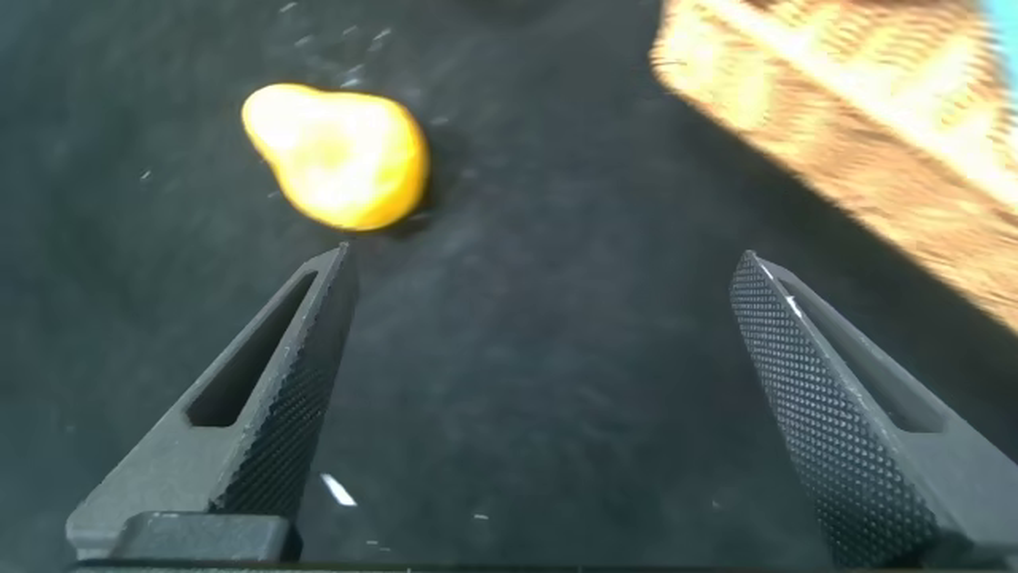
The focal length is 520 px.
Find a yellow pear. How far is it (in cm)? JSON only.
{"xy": [338, 140], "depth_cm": 24.5}
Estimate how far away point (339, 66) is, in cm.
32.0
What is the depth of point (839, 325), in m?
0.097
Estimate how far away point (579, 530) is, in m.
0.235
